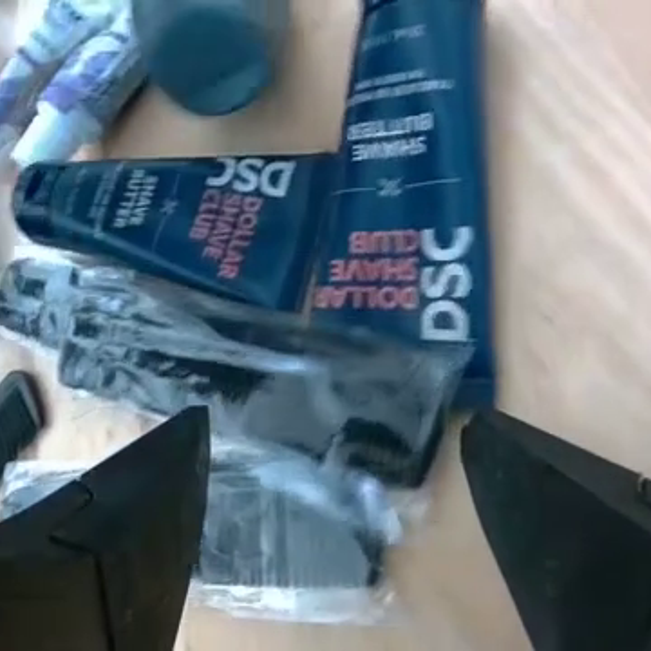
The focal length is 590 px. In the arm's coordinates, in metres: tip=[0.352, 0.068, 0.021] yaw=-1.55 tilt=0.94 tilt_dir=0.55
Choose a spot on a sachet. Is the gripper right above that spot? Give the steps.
Sachet: pixel (221, 391)
Where the gripper would land: (365, 440)
Gap right in the picture ≈ -0.038 m
Gap up in the picture ≈ 0.017 m
Picture right, in the arm's axes = (cos(yaw), sin(yaw)) = (cos(-1.55), sin(-1.55)) = (0.021, -1.000)
Picture up, in the arm's axes = (-sin(yaw), cos(yaw)) = (1.000, 0.021)
Move = gap right × picture right + gap up × picture up = -0.038 × (0.021, -1.000) + 0.017 × (1.000, 0.021) = (0.016, 0.038) m
New position = tip + move = (0.352, 0.068) + (0.016, 0.038) = (0.368, 0.106) m
Length of the move = √(0.016² + 0.038²) = 0.041 m
Lined up (within 0.02 m)? 0.041 ≥ 0.02, so no
